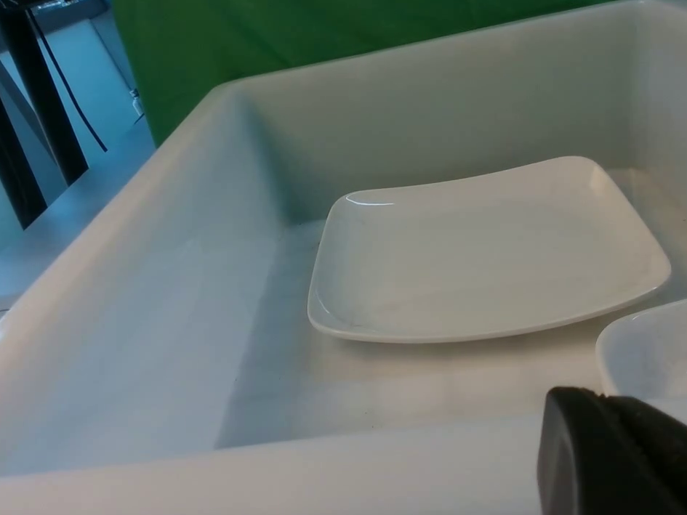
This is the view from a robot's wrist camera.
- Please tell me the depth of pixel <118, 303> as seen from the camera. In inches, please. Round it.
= 12
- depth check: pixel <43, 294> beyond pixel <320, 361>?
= no
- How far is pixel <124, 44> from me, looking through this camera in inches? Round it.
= 23
